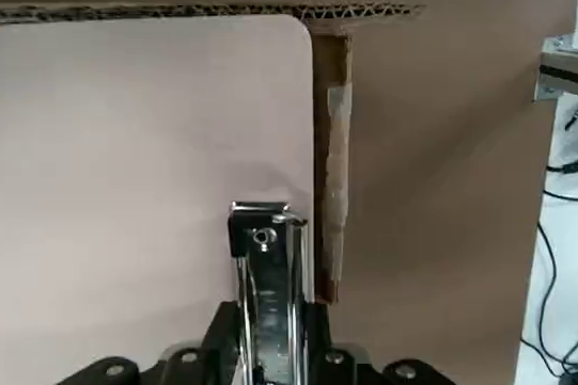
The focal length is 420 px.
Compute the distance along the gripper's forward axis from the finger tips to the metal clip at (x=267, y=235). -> The metal clip at (x=267, y=235): 7 millimetres.
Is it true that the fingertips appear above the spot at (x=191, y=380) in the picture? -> Yes.
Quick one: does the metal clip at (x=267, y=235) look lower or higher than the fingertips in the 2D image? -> In the 2D image, the metal clip at (x=267, y=235) appears higher than the fingertips.
